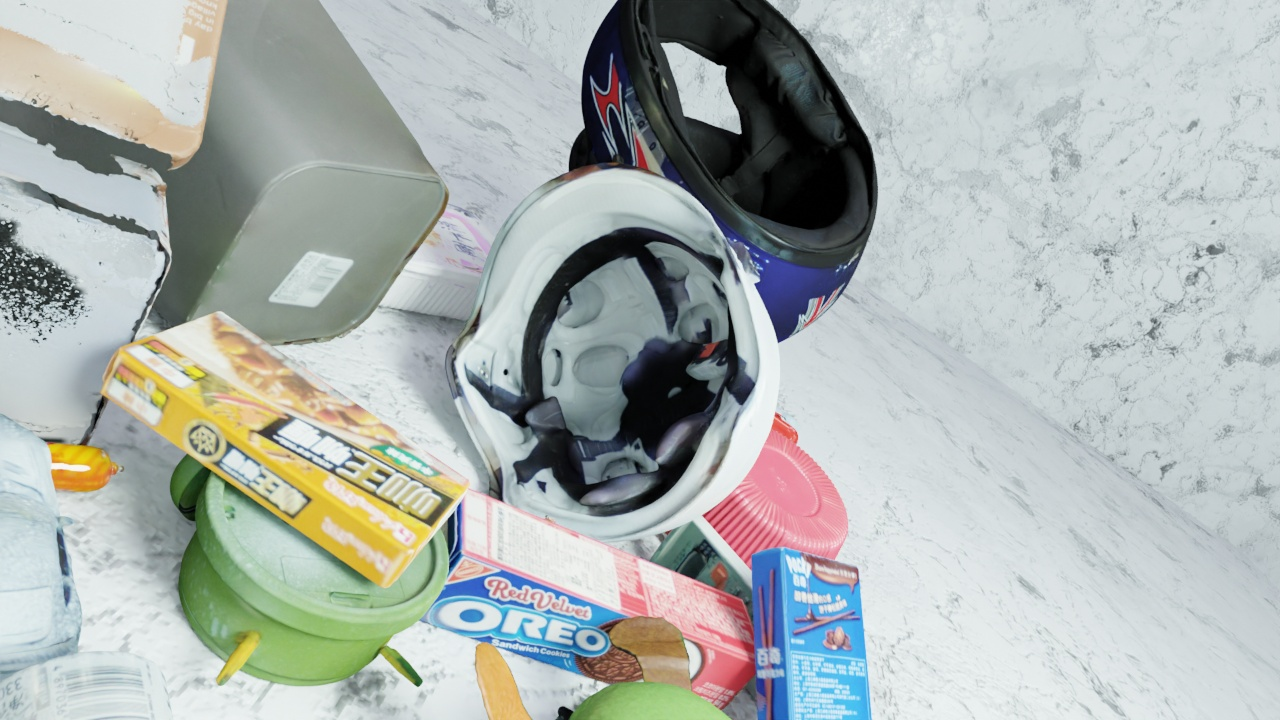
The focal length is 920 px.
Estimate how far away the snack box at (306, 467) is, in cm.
42.6
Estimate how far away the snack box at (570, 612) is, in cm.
53.1
